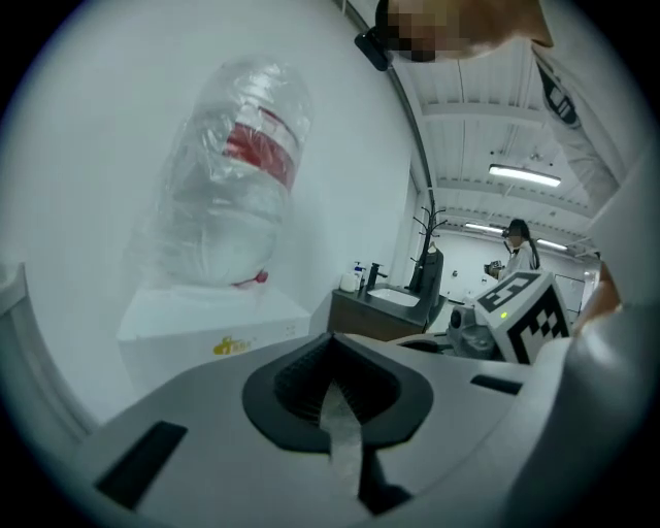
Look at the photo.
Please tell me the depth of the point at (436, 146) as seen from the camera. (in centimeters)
About 185.5 cm.

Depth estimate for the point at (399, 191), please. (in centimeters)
146.1 cm from the camera.

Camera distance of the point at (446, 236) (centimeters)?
433.4 cm.

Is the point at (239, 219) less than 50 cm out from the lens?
yes

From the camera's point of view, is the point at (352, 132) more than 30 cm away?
yes

